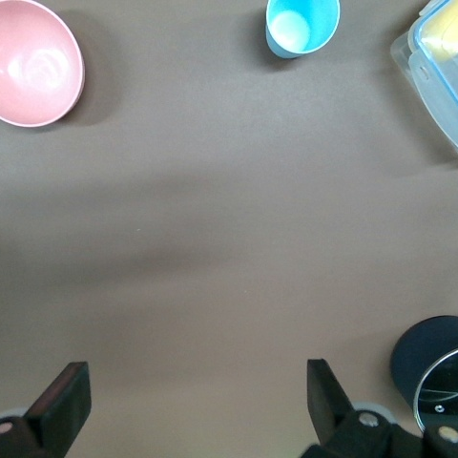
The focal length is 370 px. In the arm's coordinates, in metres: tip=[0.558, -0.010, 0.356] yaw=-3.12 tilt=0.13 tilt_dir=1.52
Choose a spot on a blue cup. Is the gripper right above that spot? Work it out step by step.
Blue cup: pixel (301, 26)
Going straight down, the gripper lands at: (216, 211)
Gap right in the picture ≈ 0.110 m
Gap up in the picture ≈ 0.231 m
Picture right, in the arm's axes = (cos(yaw), sin(yaw)) = (cos(-3.12), sin(-3.12)) = (-1.000, -0.022)
Picture up, in the arm's axes = (-sin(yaw), cos(yaw)) = (0.022, -1.000)
Move = gap right * picture right + gap up * picture up = 0.110 * (-1.000, -0.022) + 0.231 * (0.022, -1.000) = (-0.105, -0.233) m
New position = tip + move = (0.558, -0.010) + (-0.105, -0.233) = (0.453, -0.243) m
Length of the move = sqrt((-0.105)^2 + (-0.233)^2) = 0.256 m
Lined up (within 0.02 m)? 0.256 >= 0.02, so no
